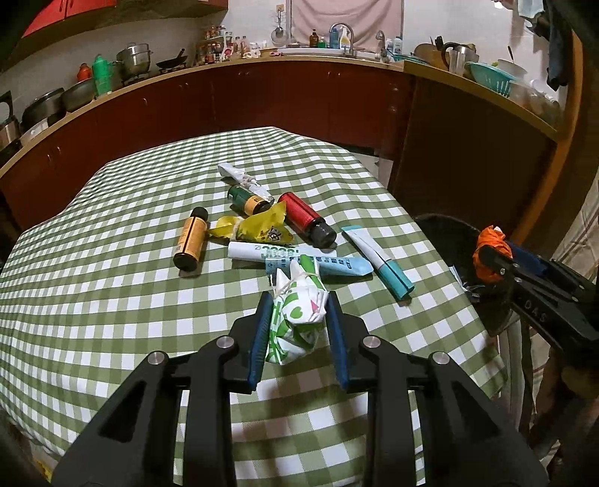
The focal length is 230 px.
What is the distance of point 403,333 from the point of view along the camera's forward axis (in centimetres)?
15.3

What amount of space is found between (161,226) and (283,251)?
0.159m

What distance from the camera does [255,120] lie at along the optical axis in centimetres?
172.5

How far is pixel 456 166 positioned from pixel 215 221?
2.248ft

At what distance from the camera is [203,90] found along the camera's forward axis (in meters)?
1.466

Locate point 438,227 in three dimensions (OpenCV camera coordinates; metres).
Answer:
(0.239, -0.026, 0.346)

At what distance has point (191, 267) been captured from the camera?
7.47 inches

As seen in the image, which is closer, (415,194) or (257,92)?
(415,194)

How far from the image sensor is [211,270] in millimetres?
196

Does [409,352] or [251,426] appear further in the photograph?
[409,352]

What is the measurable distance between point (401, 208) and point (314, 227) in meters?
0.121

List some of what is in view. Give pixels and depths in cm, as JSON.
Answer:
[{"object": "checked tablecloth", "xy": [112, 300], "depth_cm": 16.6}, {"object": "teal-capped tube", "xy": [378, 259], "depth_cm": 18.7}, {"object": "green bottle", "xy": [247, 199], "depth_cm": 23.2}, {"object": "yellow wrapper", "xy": [258, 227], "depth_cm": 20.3}, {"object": "white-and-green tied plastic bag", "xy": [296, 318], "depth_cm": 9.7}, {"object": "red bottle", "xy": [307, 219], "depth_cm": 21.1}]

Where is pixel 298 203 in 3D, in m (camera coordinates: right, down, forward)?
(-0.002, -0.038, 0.225)

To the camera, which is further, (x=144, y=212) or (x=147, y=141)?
(x=147, y=141)

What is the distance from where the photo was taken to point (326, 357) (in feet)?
0.478

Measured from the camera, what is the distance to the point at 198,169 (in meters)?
0.330

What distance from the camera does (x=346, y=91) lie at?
137.8cm

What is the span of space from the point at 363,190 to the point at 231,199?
0.526 ft
